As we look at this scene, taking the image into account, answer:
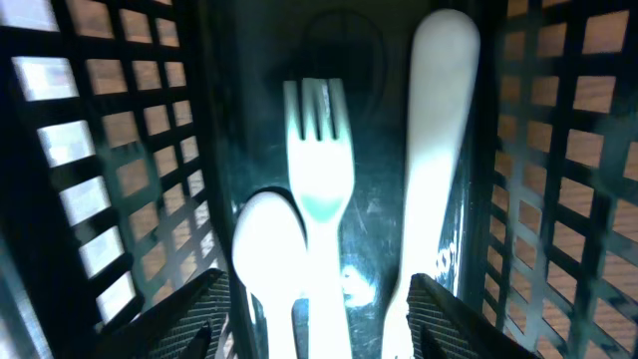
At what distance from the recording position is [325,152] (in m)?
0.123

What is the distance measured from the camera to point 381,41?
0.376ft

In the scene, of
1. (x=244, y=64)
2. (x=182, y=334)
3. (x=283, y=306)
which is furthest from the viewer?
(x=283, y=306)

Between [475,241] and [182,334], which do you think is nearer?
[182,334]

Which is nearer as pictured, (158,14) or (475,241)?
(158,14)

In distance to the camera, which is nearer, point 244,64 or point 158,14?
point 158,14

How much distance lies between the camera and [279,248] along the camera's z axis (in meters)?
0.132

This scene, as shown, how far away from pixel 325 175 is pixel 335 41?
4.9 cm

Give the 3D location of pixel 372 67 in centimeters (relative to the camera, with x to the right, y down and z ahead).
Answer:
(2.0, -4.0, 11.7)

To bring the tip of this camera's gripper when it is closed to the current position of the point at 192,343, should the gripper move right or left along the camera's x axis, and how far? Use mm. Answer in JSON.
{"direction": "left", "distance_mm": 29}

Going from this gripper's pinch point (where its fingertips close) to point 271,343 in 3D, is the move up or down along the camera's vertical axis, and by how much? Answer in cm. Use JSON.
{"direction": "down", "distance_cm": 4.2}

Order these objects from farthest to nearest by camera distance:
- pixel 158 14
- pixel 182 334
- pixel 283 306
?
pixel 283 306, pixel 158 14, pixel 182 334

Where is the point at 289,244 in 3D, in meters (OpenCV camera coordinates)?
(-0.011, 0.027, 0.132)

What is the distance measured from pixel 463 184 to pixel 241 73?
0.314 feet

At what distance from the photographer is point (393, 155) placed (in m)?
0.126

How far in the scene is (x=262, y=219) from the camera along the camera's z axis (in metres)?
0.129

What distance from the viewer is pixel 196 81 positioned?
117mm

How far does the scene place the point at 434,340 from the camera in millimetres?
77

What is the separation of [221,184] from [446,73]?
0.093 metres

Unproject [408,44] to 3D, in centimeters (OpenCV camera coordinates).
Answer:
(3.3, -4.8, 11.4)

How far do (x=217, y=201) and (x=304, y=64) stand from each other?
63 millimetres

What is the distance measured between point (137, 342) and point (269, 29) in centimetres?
10.2

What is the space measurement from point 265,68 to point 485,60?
0.256 ft

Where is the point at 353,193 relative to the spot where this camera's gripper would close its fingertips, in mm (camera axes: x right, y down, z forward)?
(15, -28, 37)

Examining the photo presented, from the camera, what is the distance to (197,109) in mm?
117

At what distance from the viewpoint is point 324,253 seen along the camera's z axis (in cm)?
13.6

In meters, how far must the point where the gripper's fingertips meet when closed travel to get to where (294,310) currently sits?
0.061
